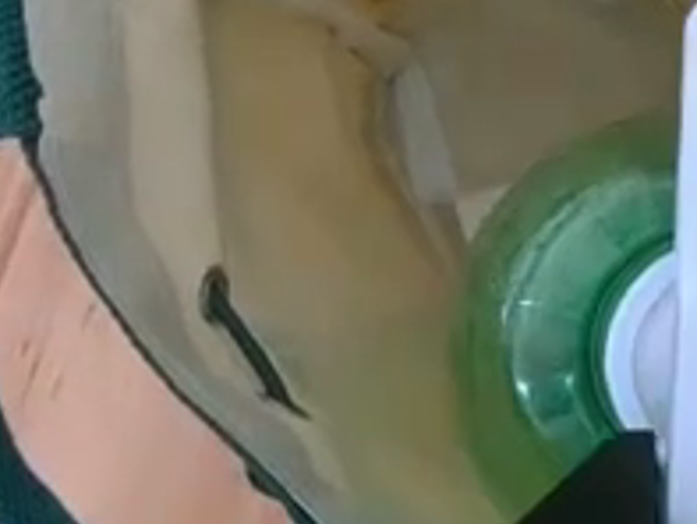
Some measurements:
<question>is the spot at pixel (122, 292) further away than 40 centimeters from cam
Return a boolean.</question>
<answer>false</answer>
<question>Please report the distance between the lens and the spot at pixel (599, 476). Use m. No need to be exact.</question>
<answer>approximately 0.09 meters</answer>
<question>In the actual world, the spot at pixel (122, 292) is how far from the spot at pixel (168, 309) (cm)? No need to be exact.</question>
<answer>approximately 1 centimeter</answer>
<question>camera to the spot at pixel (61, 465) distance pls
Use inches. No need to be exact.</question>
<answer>approximately 13 inches</answer>
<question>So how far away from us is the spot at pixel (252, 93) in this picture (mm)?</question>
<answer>approximately 234 millimeters</answer>
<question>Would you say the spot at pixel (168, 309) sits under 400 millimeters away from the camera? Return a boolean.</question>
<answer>true</answer>
